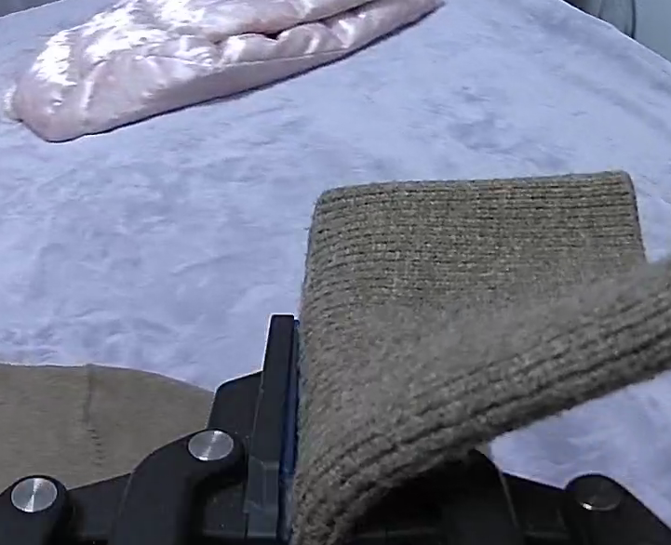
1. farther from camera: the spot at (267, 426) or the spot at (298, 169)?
spot at (298, 169)
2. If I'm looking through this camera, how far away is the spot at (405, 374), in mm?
73
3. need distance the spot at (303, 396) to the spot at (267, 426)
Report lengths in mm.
8
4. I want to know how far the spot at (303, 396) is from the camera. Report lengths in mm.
90
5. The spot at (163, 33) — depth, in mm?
651
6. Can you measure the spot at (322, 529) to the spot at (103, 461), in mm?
279
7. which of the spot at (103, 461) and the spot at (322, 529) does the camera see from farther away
spot at (103, 461)
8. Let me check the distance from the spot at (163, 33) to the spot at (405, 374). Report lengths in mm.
694
